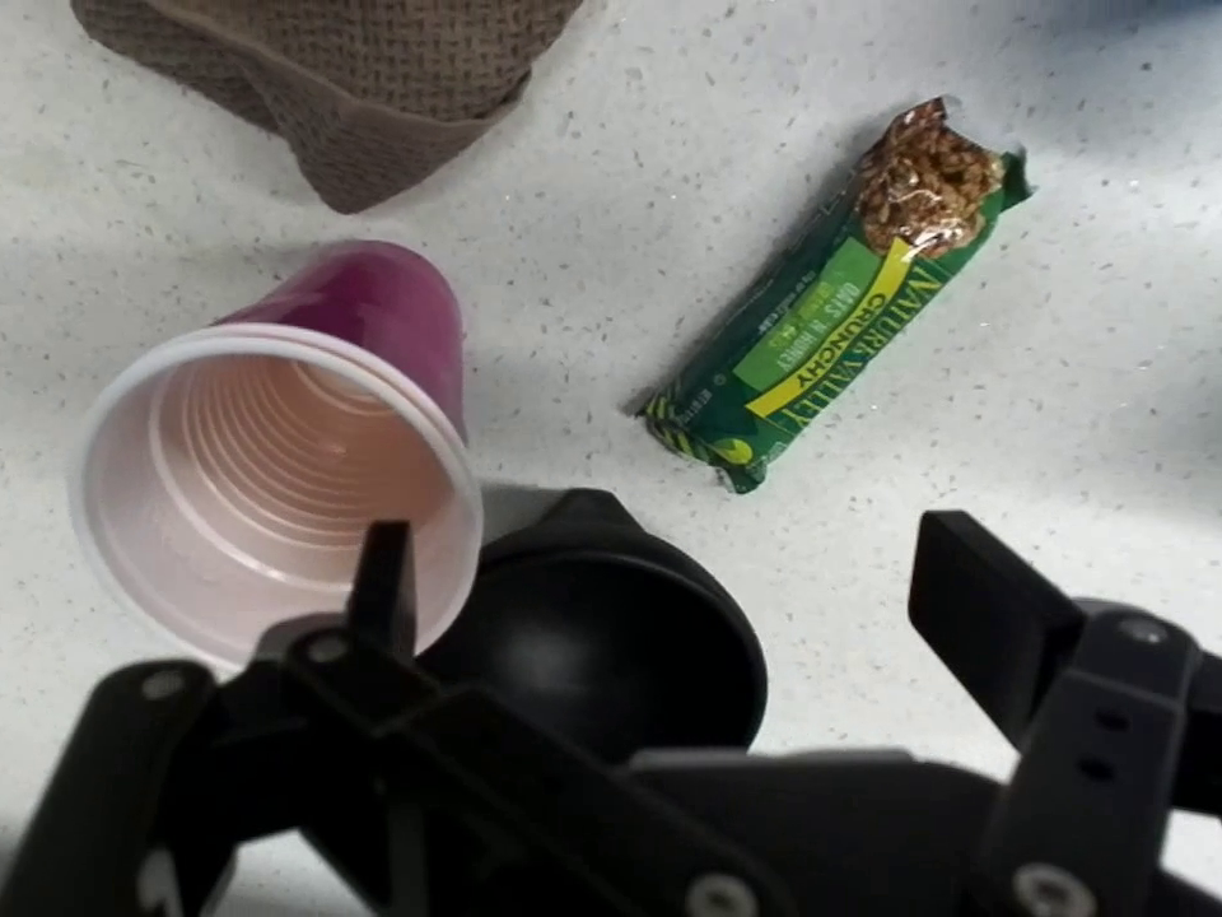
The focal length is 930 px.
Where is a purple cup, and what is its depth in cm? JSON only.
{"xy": [278, 470], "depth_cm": 25.5}
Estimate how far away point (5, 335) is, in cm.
33.6
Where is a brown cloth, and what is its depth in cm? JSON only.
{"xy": [354, 82], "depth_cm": 23.9}
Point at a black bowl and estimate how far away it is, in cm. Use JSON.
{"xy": [603, 638], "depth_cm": 34.1}
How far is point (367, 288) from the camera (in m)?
0.237
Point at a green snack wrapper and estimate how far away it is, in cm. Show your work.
Location: (830, 305)
Edges: (688, 458), (975, 142)
Span in pixels = √((975 - 688)² + (458 - 142)²) = 427 px
Actual span ≈ 12.7 cm
Distance from the camera = focal length × actual span / span in pixels = 930 × 12.7 / 427 = 27.7 cm
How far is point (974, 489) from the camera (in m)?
0.331
